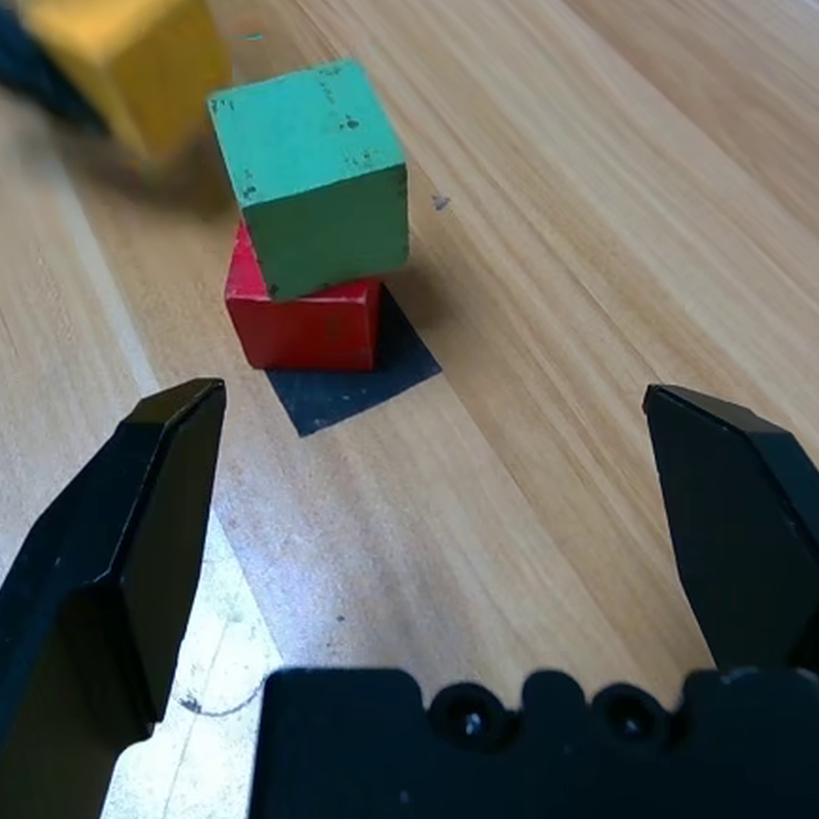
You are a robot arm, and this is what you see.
The picture puts the green block at (314,155) at a depth of 180 millimeters.
Edge to edge, the green block at (314,155) spans 41 millimeters.
Measured from the camera, the yellow block at (125,27) is 214 millimeters away.
